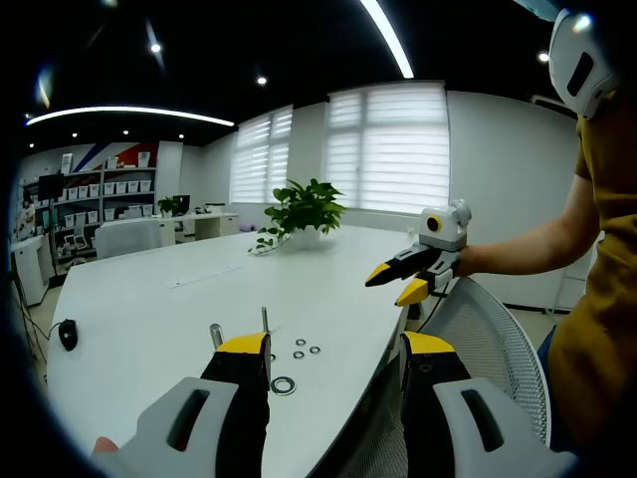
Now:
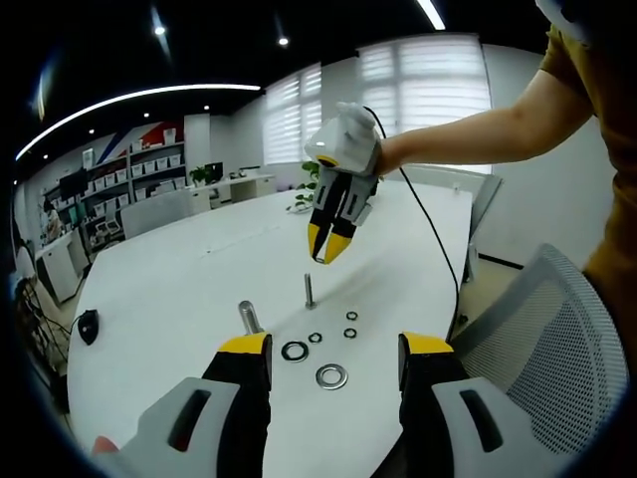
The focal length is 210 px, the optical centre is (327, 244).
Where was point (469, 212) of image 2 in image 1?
hidden
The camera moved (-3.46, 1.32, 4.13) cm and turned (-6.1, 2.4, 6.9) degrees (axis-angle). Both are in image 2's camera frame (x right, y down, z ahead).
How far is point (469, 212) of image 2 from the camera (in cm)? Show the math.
Match in image 1: hidden, so can't triangulate
Estimated depth ≈ 88.9 cm
